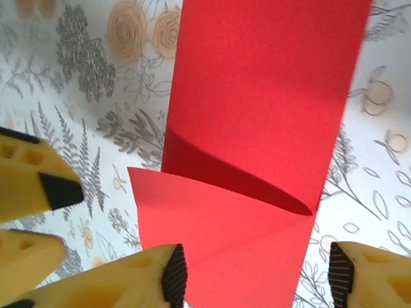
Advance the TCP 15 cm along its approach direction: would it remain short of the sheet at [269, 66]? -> Nope.
